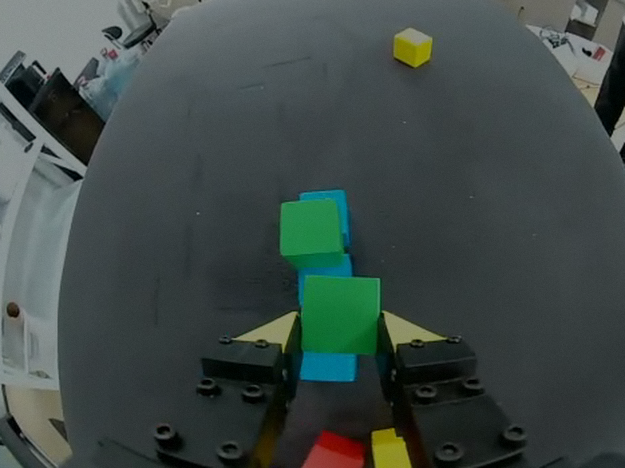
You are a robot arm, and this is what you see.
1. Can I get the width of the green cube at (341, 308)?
I'd estimate 3.1 centimetres.
